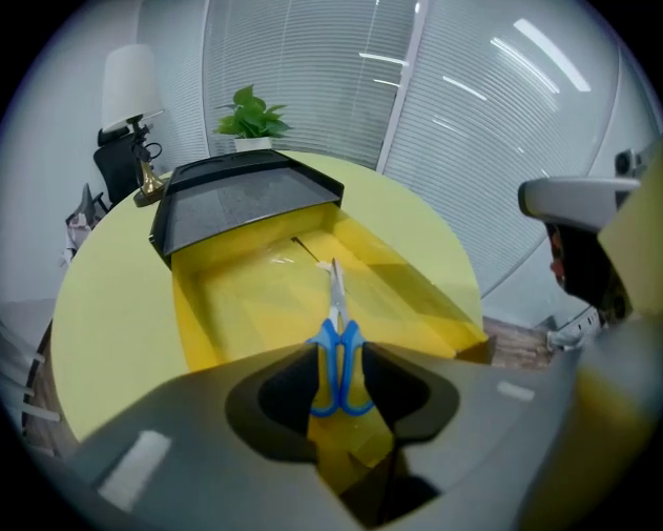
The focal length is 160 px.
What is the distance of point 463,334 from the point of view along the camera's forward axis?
125 millimetres

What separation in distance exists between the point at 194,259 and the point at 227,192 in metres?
0.102

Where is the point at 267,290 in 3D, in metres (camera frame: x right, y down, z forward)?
(-0.067, 0.027, 0.160)

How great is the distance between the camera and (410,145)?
1.783ft

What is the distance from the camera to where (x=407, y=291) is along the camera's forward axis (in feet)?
0.545

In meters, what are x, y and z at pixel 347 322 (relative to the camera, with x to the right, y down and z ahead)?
(0.015, 0.054, 0.145)

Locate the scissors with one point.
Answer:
(336, 353)

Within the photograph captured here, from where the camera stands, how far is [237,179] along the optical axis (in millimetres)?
208

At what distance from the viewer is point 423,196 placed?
2.218ft

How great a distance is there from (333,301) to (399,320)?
0.073m

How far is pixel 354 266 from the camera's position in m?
0.196

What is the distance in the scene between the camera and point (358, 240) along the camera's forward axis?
196 millimetres

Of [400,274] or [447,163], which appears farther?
[447,163]

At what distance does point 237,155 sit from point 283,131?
0.184 metres

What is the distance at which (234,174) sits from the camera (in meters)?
0.211

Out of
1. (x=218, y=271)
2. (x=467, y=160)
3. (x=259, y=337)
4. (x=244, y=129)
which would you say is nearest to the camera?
(x=259, y=337)

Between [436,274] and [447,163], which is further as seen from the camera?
[447,163]

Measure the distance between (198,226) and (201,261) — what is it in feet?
0.118
